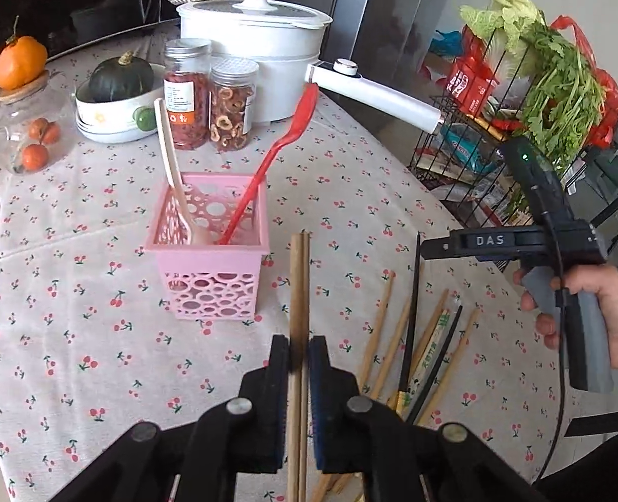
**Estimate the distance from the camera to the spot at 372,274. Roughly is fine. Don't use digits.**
Twelve inches.

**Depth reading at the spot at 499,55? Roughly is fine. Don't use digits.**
Fourteen inches.

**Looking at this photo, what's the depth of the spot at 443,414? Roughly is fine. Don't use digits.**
Nine inches.

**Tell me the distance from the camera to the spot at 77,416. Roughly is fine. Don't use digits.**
Seven inches.

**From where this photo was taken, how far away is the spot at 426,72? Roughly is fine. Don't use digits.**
Eighty-four inches.

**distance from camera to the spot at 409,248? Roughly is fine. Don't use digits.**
Fourteen inches.

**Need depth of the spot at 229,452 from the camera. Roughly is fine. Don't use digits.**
Two inches.

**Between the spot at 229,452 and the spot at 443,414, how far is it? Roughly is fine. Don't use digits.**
Nine inches.

